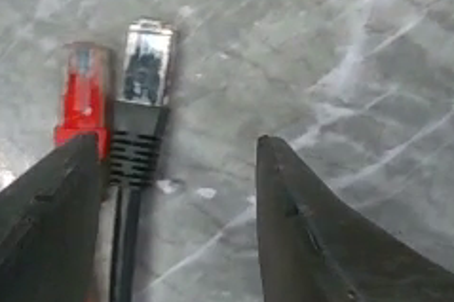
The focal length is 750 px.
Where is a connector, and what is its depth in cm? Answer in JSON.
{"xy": [141, 113], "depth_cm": 18.9}
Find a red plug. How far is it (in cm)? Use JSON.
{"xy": [86, 80], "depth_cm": 19.0}
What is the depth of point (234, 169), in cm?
19.6
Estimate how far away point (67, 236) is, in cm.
11.6
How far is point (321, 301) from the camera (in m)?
0.071
